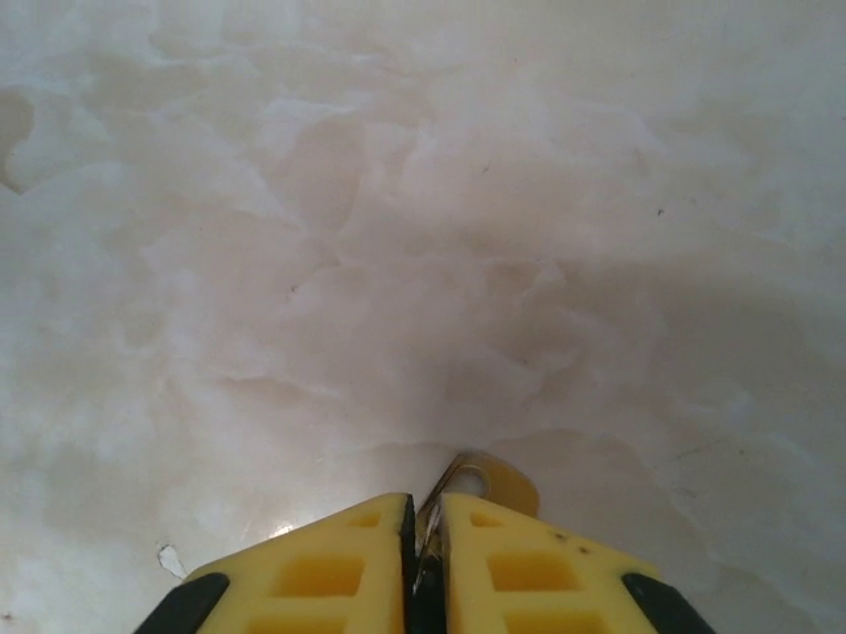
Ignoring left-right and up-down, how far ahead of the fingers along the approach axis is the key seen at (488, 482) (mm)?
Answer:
12
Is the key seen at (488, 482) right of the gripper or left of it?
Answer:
right
